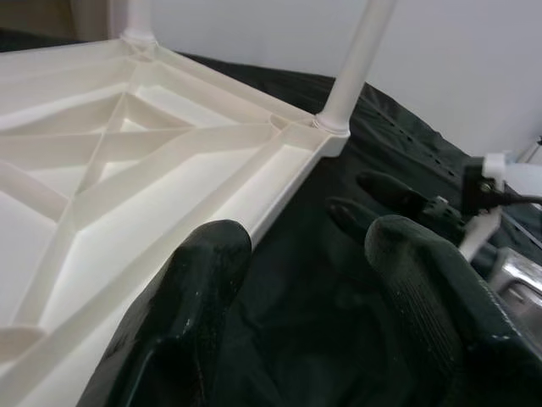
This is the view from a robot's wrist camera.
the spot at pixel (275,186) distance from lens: 29 cm
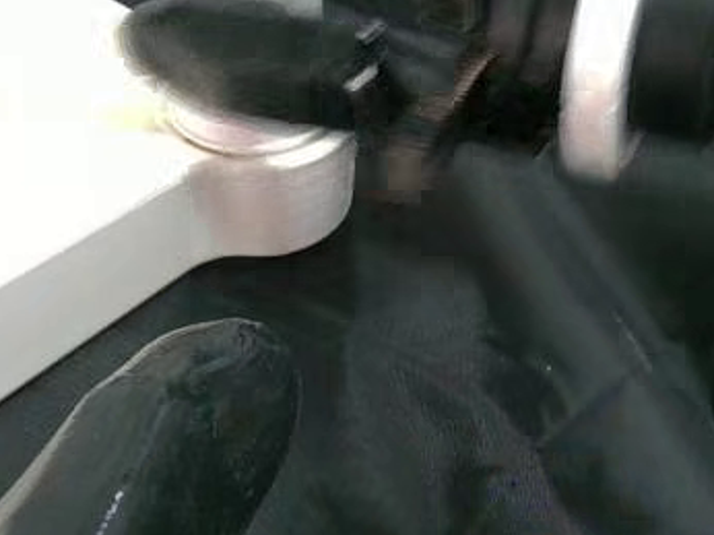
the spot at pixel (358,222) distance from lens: 24 cm
